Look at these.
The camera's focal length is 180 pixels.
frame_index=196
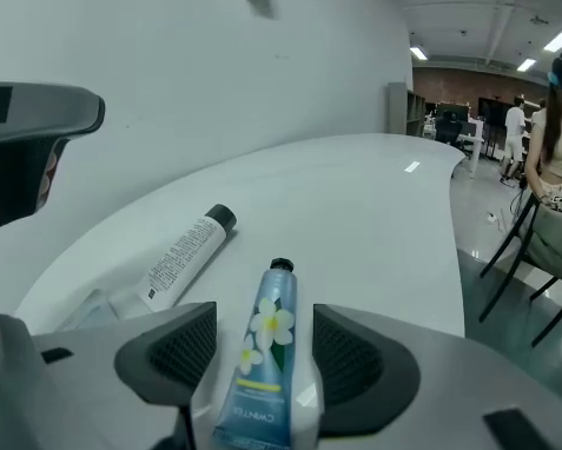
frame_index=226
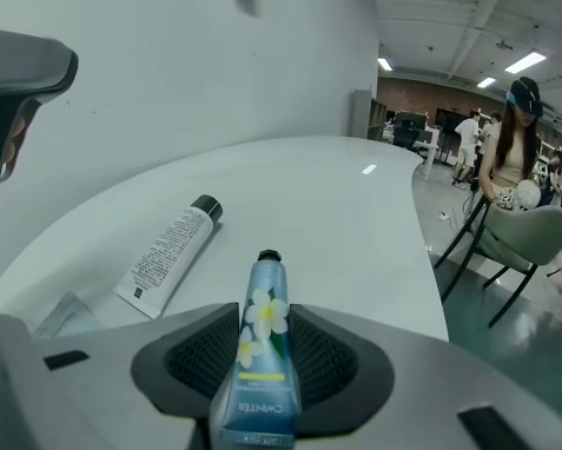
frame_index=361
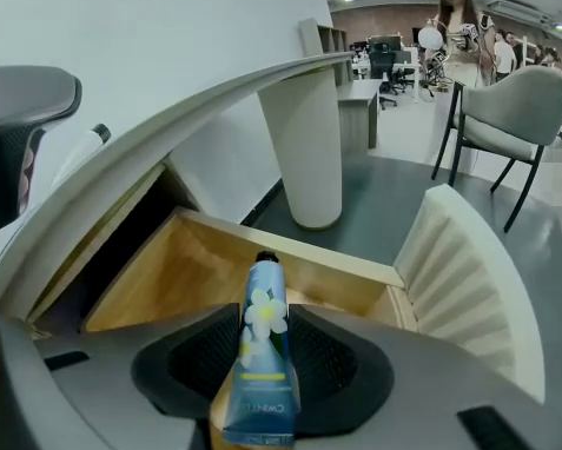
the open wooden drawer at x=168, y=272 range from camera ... 24.3 cm
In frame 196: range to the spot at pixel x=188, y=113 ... 39.0 cm
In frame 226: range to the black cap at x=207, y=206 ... 17.1 cm
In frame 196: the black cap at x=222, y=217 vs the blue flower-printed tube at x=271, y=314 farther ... the black cap
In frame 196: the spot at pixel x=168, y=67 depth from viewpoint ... 30.7 cm
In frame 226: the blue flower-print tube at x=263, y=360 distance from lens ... 8.2 cm
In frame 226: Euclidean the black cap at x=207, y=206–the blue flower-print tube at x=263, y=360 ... 14.2 cm
